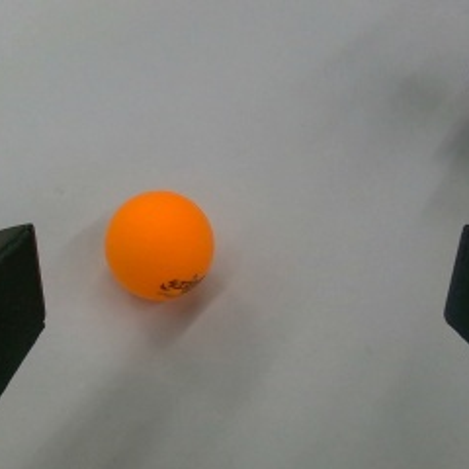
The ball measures 3.9 cm across.
